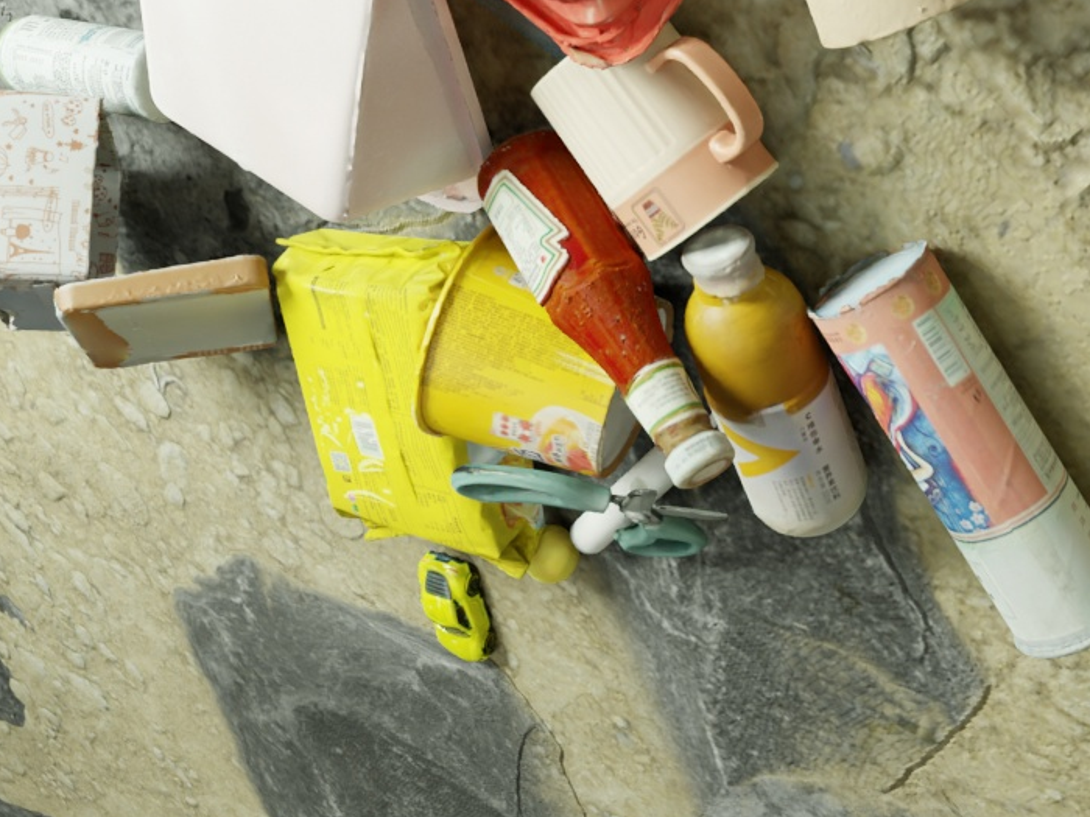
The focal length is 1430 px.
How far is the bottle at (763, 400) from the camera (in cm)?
75.7
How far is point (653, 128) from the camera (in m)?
0.670
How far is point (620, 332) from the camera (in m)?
0.707
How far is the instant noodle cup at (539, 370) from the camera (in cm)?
82.2
